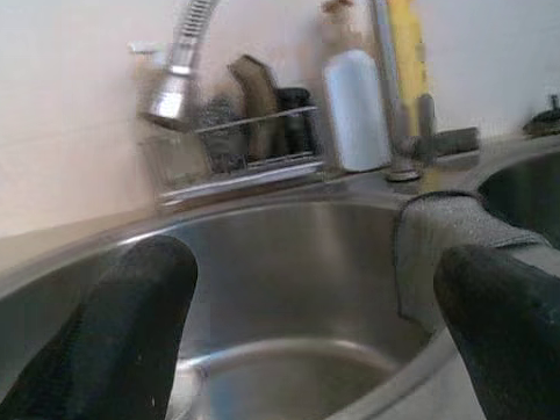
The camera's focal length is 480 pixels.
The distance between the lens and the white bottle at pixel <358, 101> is 53 cm.
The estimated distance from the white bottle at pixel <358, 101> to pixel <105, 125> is 32 cm.
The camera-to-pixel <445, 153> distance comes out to 56 cm.
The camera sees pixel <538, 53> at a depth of 57 cm.
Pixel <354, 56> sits 52 cm from the camera.
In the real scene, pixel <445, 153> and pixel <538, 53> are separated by 18 cm, point to point.
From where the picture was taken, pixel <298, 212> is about 51 cm away.
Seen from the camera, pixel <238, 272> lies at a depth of 53 cm.
